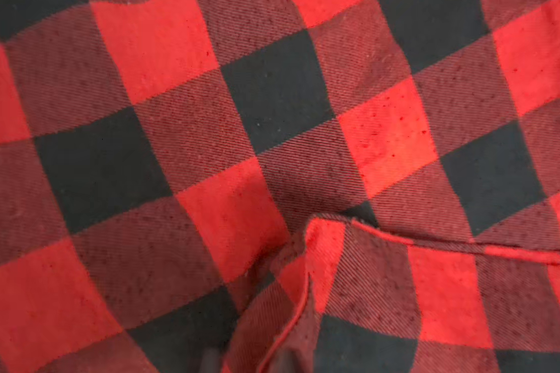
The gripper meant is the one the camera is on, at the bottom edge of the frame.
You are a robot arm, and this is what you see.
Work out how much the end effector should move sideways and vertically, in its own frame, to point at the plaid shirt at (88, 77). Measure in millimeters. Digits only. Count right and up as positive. (-62, 60)
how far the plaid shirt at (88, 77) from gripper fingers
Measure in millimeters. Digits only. 114
